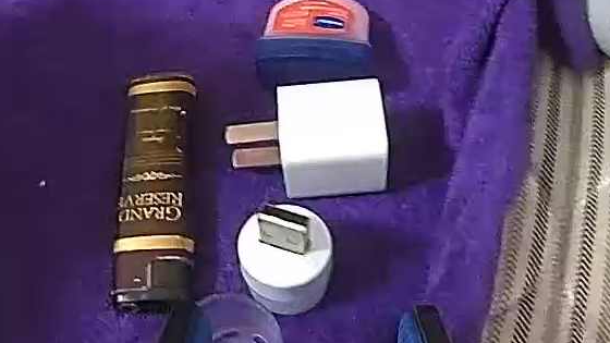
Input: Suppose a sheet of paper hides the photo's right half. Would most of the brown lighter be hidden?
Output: no
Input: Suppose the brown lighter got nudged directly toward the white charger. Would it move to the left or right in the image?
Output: right
